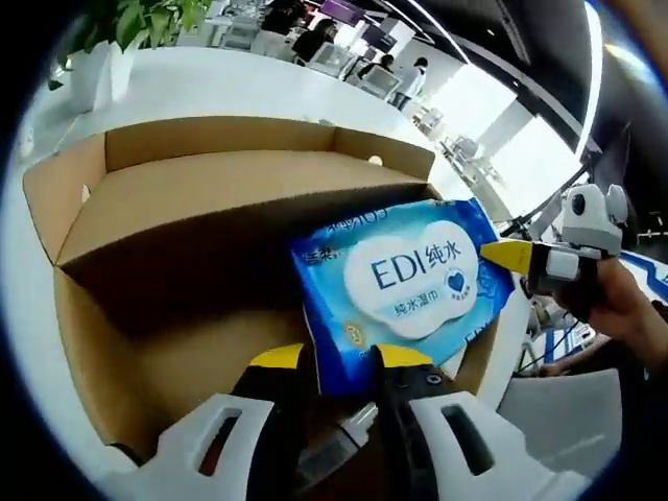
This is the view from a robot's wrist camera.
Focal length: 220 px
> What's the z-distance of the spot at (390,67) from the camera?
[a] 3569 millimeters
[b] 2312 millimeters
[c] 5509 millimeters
b
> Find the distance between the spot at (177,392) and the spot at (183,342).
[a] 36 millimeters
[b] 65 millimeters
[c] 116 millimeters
a
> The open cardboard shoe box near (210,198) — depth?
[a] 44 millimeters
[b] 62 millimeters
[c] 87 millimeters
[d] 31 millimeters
c
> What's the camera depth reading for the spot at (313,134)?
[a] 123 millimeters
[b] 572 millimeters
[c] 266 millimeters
c
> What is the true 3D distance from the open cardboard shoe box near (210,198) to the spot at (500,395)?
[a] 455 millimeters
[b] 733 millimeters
a
